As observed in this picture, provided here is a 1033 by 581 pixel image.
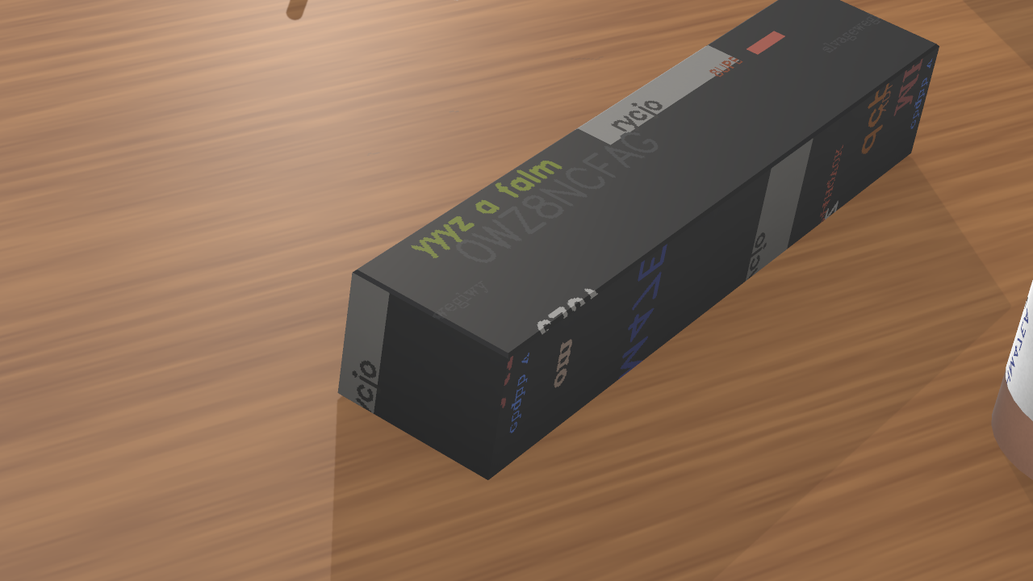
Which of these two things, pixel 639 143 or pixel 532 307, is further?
pixel 639 143

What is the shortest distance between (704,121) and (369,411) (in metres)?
0.125

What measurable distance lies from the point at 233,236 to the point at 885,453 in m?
0.175

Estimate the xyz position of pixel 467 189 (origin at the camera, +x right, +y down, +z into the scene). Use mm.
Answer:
(-13, -27, 705)

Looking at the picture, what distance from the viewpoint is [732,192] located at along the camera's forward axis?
65.2 cm

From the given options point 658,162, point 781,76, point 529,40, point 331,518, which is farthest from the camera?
point 529,40

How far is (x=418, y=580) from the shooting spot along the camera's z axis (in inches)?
22.67

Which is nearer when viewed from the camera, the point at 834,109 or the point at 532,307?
the point at 532,307

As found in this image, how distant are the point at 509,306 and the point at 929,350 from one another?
131 mm

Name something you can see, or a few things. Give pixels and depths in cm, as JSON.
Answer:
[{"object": "box", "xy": [629, 229], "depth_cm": 63.2}]

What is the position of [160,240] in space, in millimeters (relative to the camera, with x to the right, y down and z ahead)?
(-91, -13, 667)

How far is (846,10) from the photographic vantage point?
2.417 ft

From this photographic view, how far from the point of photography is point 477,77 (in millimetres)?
753

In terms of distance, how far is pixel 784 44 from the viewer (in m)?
0.716

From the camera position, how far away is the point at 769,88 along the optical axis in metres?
0.696

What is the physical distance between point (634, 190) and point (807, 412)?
7.0 cm

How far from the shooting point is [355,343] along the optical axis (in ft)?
2.012

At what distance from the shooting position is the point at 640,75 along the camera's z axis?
2.514 ft
